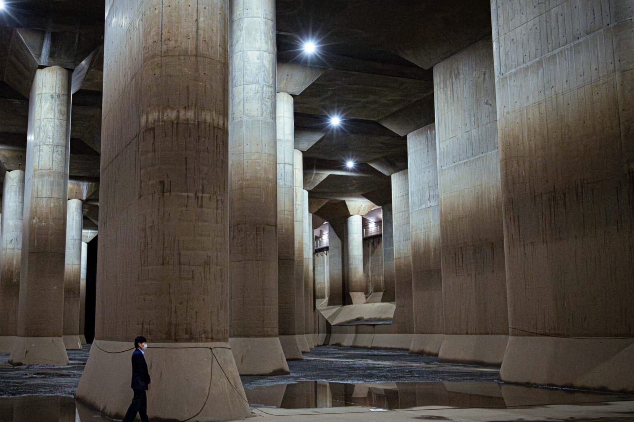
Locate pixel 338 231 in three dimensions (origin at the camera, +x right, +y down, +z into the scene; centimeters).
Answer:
(187, 179, 6094)

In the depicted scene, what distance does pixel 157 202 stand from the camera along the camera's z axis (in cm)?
1014

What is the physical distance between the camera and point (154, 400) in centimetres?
945

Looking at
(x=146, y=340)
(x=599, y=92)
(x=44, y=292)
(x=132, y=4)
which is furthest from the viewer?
(x=44, y=292)

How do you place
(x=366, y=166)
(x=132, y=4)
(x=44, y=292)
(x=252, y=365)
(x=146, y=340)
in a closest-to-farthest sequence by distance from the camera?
(x=146, y=340), (x=132, y=4), (x=252, y=365), (x=44, y=292), (x=366, y=166)

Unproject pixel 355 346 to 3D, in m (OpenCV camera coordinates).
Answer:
(2.55, 9.16, 47.78)

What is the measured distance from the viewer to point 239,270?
20.7 meters

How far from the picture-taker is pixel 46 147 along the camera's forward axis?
26050 mm

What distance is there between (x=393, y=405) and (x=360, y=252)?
45.0 m

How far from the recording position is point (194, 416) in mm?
9386

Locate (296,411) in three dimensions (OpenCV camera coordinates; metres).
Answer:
(-0.30, 2.97, 10.40)

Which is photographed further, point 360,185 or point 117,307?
point 360,185

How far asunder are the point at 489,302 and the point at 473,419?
15.1m

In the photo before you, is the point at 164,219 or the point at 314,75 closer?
the point at 164,219

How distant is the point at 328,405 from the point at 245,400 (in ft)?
6.07

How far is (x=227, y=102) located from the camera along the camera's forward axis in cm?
1091

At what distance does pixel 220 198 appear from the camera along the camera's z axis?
34.6 ft

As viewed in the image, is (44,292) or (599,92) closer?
(599,92)

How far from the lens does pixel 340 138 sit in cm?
4074

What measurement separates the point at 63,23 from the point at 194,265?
18.3 metres

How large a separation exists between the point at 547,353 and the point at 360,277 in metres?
40.5

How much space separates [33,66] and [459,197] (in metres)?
17.2

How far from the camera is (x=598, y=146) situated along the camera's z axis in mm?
14908
